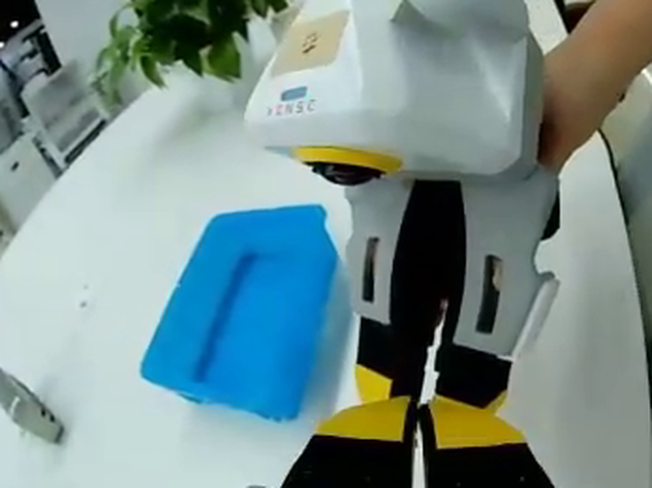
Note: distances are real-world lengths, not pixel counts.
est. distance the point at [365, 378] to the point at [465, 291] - 63 mm
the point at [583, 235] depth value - 265 mm
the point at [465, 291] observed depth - 127 mm
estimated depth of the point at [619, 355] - 196 mm
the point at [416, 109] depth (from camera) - 77 mm
